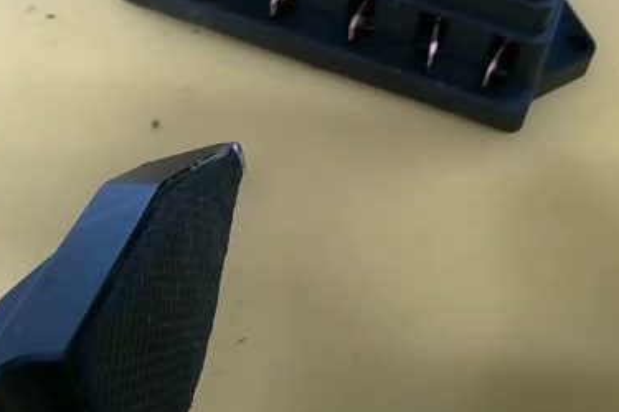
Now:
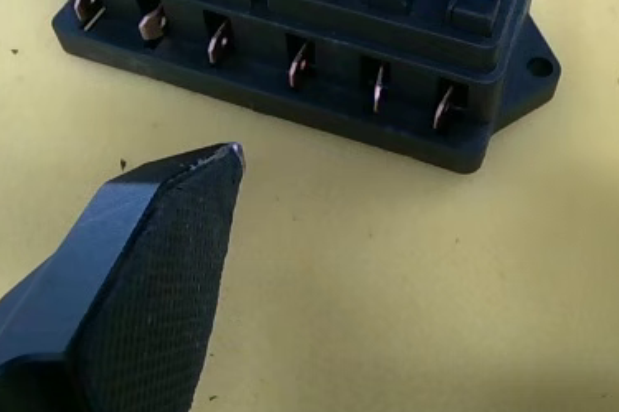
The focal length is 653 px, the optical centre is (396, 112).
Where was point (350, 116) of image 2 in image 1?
[403, 71]
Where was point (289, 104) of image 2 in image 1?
[344, 59]
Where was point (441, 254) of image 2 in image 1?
[483, 203]
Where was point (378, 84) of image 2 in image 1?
[434, 41]
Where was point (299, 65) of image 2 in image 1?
[359, 20]
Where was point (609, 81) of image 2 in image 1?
out of view
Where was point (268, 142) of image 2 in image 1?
[319, 96]
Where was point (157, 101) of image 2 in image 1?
[213, 52]
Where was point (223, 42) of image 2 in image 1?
out of view
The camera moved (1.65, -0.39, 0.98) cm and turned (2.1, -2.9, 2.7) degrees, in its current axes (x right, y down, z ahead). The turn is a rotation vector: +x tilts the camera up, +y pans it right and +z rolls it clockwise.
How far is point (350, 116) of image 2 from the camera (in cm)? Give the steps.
In image 1: (403, 71)
Lens distortion: small
With the camera's turn undone = (403, 71) rotated by (-2.1, 2.9, -2.7) degrees = (435, 94)
Disparity in x = 435 - 350 = 85 px
Pixels from centre = 435 - 396 = 39 px
Depth = (focal length * move right - pixels from centre * move ahead) / disparity = (653 * 1.65 - 39 * 0.98) / 85 = (1077.45 - 38.22) / 85 = 1039.23 / 85 = 12.2 cm
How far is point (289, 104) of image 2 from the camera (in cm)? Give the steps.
In image 1: (344, 59)
Lens distortion: small
With the camera's turn undone = (344, 59) rotated by (-2.1, 2.9, -2.7) degrees = (375, 85)
Disparity in x = 375 - 289 = 86 px
Pixels from centre = 375 - 396 = -21 px
Depth = (focal length * move right - pixels from centre * move ahead) / disparity = (653 * 1.65 - (-21) * 0.98) / 86 = (1077.45 - (-20.58)) / 86 = 1098.03 / 86 = 12.8 cm
